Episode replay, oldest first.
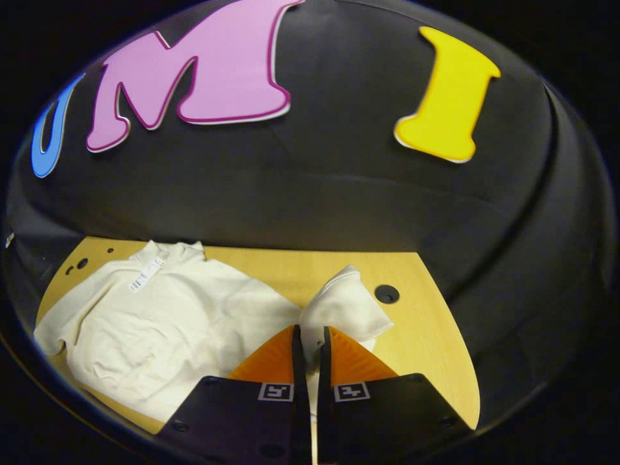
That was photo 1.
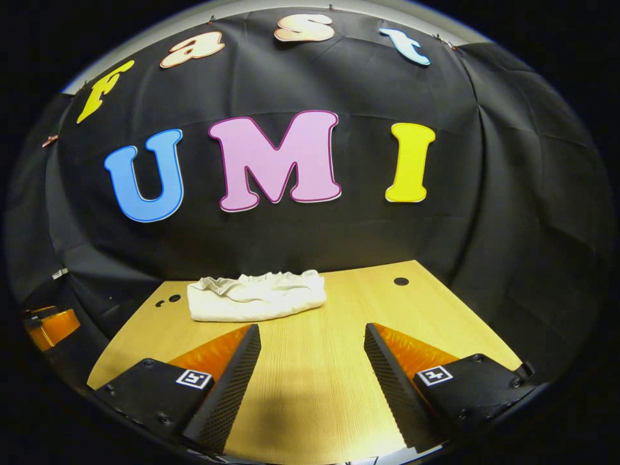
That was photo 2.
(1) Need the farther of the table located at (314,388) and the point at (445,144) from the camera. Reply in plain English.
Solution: Ranking the table located at (314,388) and the point at (445,144) by depth, the farther comes out as the point at (445,144).
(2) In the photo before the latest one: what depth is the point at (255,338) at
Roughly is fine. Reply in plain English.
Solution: The distance from the camera to the point at (255,338) comes out to 279 mm.
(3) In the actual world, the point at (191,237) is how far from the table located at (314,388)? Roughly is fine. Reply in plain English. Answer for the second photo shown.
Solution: Measured in 3D, the distance from the point at (191,237) to the table located at (314,388) is 620 mm.
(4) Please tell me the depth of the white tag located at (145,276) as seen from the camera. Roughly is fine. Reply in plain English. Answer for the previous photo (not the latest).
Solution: The range from the camera to the white tag located at (145,276) is 339 mm.
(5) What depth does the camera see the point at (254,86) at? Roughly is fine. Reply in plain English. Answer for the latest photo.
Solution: In camera coordinates, the point at (254,86) has a depth of 424 mm.
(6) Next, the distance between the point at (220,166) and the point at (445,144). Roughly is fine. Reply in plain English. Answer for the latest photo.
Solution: As the crow flies, the point at (220,166) to the point at (445,144) is 747 mm.
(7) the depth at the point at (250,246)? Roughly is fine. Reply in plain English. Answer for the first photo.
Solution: The distance between the lens and the point at (250,246) is 448 mm.
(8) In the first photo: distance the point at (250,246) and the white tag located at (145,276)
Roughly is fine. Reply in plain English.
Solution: The vector from the point at (250,246) to the white tag located at (145,276) has a length of 263 mm.
